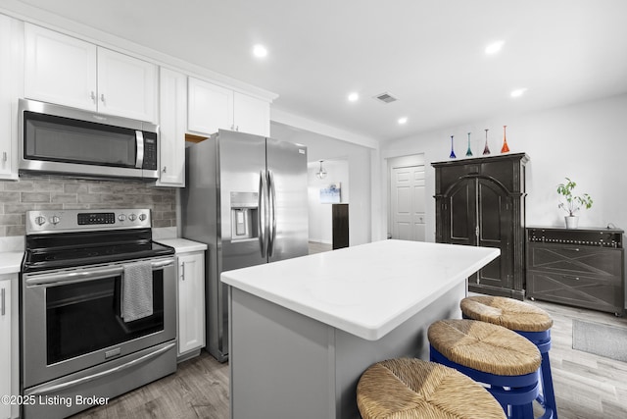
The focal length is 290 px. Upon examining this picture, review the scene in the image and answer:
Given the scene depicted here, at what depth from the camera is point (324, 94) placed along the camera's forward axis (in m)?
3.38

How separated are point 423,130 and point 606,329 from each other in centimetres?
361

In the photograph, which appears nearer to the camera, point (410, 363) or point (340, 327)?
point (340, 327)

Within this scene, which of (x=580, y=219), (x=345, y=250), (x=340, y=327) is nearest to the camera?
(x=340, y=327)

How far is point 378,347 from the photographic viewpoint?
1.10m

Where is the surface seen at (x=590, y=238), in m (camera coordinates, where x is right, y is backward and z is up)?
(3.26, -3.37, -0.35)

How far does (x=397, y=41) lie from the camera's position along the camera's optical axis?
232 centimetres

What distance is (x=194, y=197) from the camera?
260 centimetres

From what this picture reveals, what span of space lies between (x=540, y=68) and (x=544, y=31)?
744 mm

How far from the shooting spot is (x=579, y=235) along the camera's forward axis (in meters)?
3.43

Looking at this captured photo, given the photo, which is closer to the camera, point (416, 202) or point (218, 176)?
point (218, 176)

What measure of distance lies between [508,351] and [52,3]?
315 cm

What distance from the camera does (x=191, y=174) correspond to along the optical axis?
2631 millimetres

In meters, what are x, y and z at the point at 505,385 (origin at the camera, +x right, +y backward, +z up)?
(0.68, -1.01, -0.62)

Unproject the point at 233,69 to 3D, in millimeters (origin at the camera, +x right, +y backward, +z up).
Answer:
(-761, -2727, 1335)

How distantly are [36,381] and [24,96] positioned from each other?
175 centimetres

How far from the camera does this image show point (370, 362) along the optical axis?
3.42ft

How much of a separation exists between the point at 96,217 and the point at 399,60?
2909 millimetres

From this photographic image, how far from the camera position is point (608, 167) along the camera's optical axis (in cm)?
362

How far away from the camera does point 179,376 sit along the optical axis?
2.12 metres

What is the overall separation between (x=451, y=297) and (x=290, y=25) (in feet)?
7.17

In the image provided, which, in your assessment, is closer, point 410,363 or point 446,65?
point 410,363

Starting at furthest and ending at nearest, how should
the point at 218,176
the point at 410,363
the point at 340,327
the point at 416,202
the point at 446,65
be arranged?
the point at 416,202
the point at 446,65
the point at 218,176
the point at 410,363
the point at 340,327
